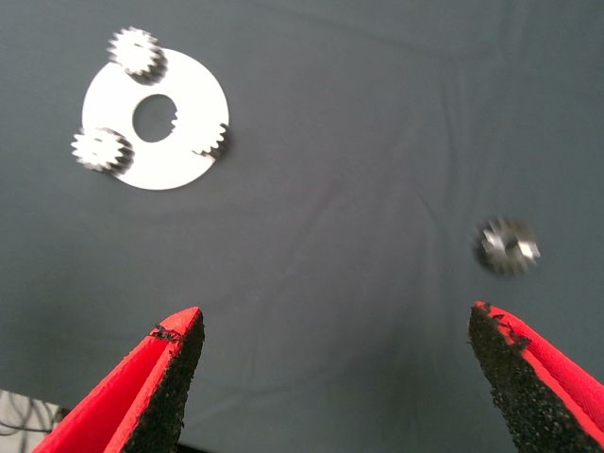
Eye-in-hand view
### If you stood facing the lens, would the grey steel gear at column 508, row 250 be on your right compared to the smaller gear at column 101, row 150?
no

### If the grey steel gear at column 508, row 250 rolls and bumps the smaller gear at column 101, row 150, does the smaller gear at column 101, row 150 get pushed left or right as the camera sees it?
left

